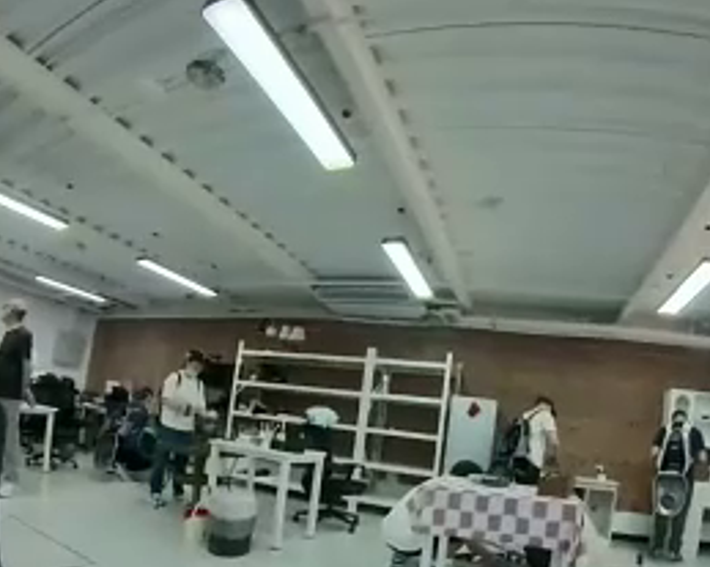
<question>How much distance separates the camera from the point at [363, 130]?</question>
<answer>280.4 centimeters.</answer>
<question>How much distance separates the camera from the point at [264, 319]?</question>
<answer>560.2 centimeters.</answer>
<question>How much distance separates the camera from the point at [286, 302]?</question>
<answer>563.6 centimeters.</answer>
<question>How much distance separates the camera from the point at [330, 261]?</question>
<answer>500.8 centimeters.</answer>
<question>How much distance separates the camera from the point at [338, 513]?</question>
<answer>379.0 centimeters.</answer>
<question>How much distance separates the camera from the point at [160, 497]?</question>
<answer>372.3 centimeters.</answer>
